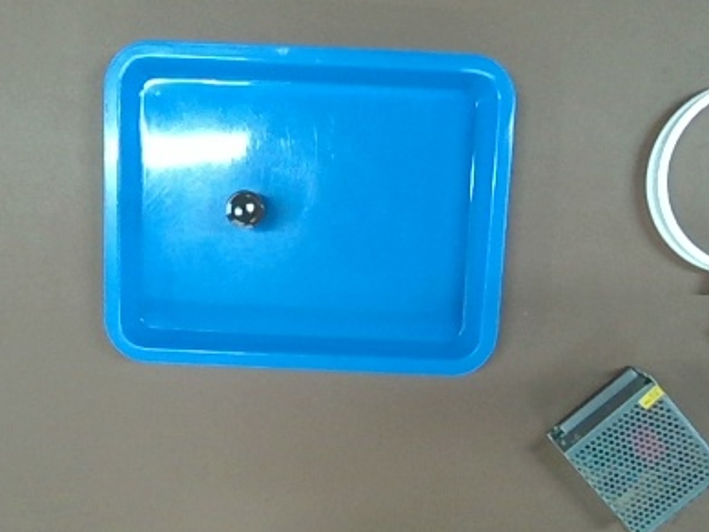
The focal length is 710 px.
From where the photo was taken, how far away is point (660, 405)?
60.6cm

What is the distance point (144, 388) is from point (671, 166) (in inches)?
19.79

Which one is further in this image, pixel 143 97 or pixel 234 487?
pixel 234 487

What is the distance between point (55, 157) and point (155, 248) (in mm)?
114

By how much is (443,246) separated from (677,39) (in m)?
0.261

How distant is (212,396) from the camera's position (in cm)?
62.7

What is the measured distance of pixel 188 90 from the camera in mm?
600

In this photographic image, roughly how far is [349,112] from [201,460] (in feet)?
1.105

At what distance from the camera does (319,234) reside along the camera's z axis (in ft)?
2.026

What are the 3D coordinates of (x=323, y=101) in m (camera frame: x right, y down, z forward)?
(-0.027, -0.139, 0.607)

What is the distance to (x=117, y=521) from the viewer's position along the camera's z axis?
63.4 cm

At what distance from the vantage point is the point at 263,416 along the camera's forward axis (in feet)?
2.070

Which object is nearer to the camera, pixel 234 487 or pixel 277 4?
pixel 277 4

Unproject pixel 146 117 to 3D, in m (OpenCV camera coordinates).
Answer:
(-0.176, -0.125, 0.599)

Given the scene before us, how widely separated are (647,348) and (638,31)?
27.4cm

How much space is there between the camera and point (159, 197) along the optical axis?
606mm

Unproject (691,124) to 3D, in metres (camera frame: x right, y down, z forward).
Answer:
(0.289, -0.120, 0.625)

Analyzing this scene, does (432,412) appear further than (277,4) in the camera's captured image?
Yes

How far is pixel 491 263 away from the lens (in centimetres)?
60.0

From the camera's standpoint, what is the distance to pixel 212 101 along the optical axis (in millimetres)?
602

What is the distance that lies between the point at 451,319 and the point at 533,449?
0.145 m
